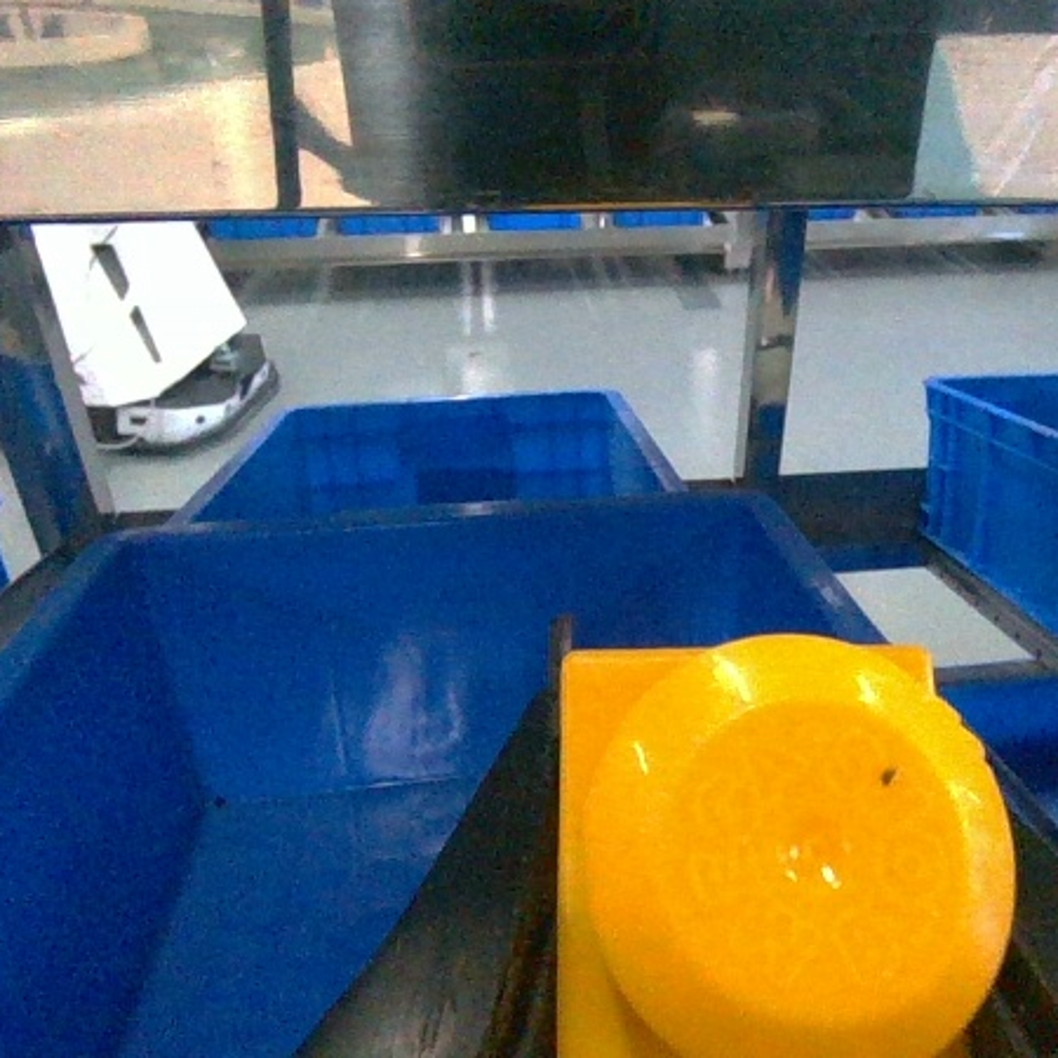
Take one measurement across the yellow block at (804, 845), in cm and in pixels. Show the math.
Physical span ≈ 3.1 cm
Edges: (560, 845), (1012, 845)
Span in pixels = 1012 − 560 = 452 px
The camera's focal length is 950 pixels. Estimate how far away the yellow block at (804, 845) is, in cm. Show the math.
Depth = focal length × physical span / span in pixels = 950 × 3.1 / 452 = 6.5 cm
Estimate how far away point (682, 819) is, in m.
0.064
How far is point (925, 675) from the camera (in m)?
0.077
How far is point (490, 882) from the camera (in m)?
0.065
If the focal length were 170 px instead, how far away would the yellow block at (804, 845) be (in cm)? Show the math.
Depth = focal length × physical span / span in pixels = 170 × 3.1 / 452 = 1.2 cm
